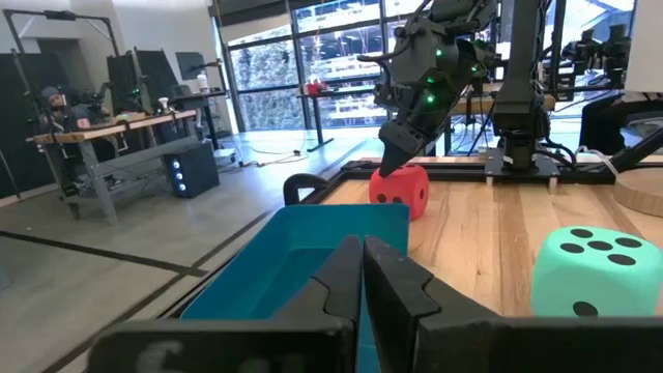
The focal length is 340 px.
Suppose the turquoise die at (597, 278) gets towed away from the red die at (401, 188). Which side of the turquoise die at (597, 278) is at the back, right or left?
left
If the turquoise die at (597, 278) were knocked directly away from the red die at (401, 188), would it slide toward the right or left edge of the picture?
right
Moving straight at a fixed speed, which of the turquoise die at (597, 278) or the red die at (401, 188) would take the camera more seconds to touch?
the red die
